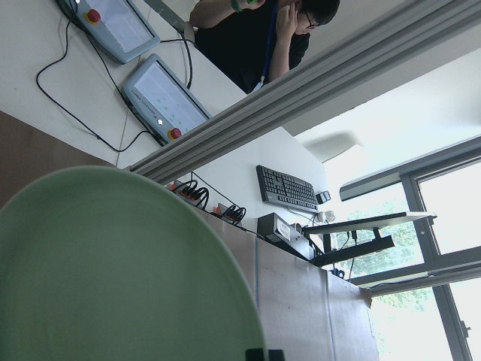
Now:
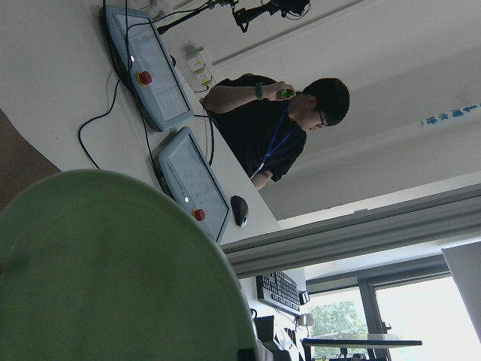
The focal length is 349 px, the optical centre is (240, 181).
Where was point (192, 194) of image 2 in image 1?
[166, 116]
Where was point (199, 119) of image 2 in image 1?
[171, 43]
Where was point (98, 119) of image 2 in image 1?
[55, 64]
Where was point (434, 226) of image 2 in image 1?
[308, 94]
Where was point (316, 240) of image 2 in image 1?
[219, 129]
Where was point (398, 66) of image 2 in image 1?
out of view
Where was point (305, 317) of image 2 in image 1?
[324, 214]
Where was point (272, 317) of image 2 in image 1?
[273, 213]
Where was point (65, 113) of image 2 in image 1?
[20, 65]
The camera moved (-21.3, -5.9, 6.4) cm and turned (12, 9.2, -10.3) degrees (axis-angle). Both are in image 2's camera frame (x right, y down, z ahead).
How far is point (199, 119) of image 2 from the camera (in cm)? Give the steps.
Match in image 1: (171, 43)
Lens distortion: small
With the camera's turn undone = (171, 43) rotated by (-12, -9.2, 10.3) degrees = (136, 104)
Parallax in x = 136 − 199 = -63 px
Pixels from centre = 136 − 240 = -104 px
Depth = (focal length × move right − pixels from centre × move ahead) ÷ parallax = (349 × (-21.3) − (-104) × 6.4) ÷ (-63) = (-7433.7 − (-665.6)) ÷ (-63) = -6768.1 ÷ (-63) = 107.4 cm
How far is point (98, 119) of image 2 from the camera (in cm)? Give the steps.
Match in image 1: (55, 64)
Lens distortion: small
With the camera's turn undone = (55, 64) rotated by (-12, -9.2, 10.3) degrees = (9, 97)
Parallax in x = 9 − 98 = -89 px
Pixels from centre = 9 − 240 = -231 px
Depth = (focal length × move right − pixels from centre × move ahead) ÷ parallax = (349 × (-21.3) − (-231) × 6.4) ÷ (-89) = (-7433.7 − (-1478.4)) ÷ (-89) = -5955.3 ÷ (-89) = 66.9 cm
